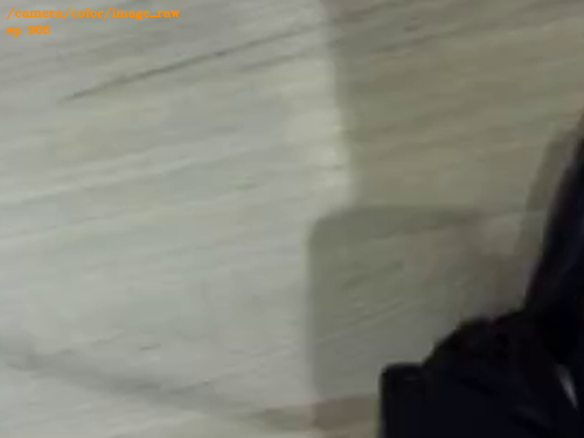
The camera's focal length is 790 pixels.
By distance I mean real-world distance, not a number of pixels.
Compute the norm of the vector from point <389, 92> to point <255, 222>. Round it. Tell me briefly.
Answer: Roughly 4 cm in a straight line.
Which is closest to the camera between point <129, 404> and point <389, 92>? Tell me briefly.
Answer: Closer: point <389, 92>
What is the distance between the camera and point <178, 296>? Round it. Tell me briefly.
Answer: Depth: 20 cm.
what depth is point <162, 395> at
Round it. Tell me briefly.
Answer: The depth is 21 cm.
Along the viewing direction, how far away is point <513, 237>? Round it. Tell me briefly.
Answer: It's about 19 cm away.
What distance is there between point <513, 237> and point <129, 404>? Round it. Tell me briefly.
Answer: It comes to 11 cm.
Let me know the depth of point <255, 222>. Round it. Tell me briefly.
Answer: Looks like 19 cm.
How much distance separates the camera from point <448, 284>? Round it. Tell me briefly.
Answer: Depth: 20 cm.
